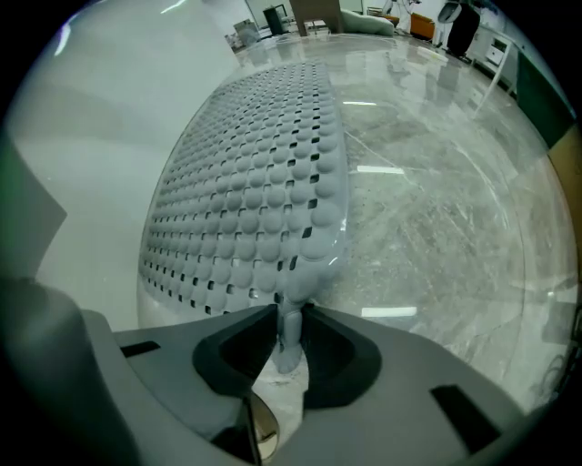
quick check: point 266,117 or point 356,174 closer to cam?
point 356,174
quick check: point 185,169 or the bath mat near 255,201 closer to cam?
the bath mat near 255,201
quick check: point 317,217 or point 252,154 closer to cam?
point 317,217
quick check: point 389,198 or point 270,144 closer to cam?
point 389,198
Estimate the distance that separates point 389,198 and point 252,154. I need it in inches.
around 6.3 inches
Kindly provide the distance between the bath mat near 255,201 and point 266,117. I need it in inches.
around 5.5 inches
